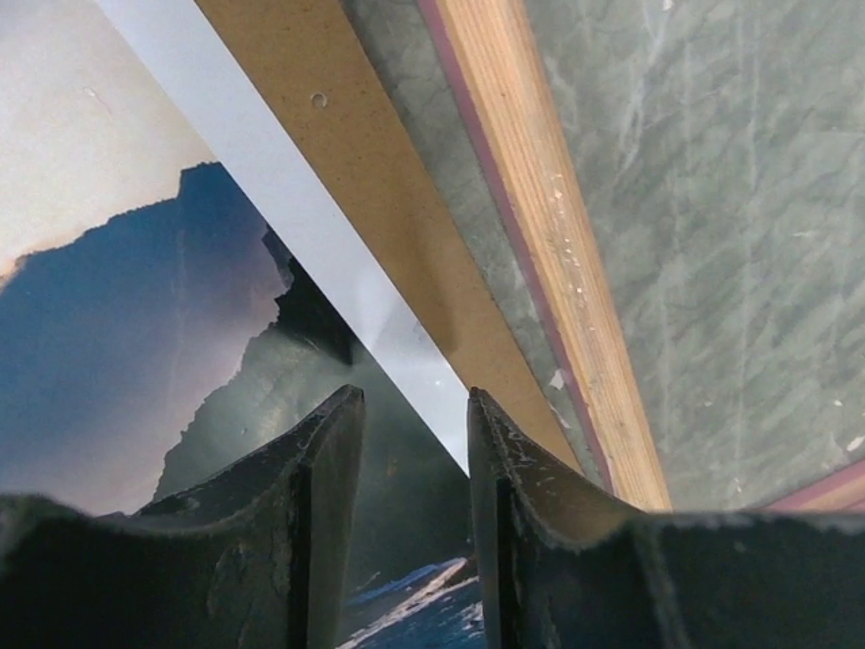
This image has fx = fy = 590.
Please say distance from gripper finger tip until the brown backing board near <326, 122>. Roughly is fine. Answer: ~7 centimeters
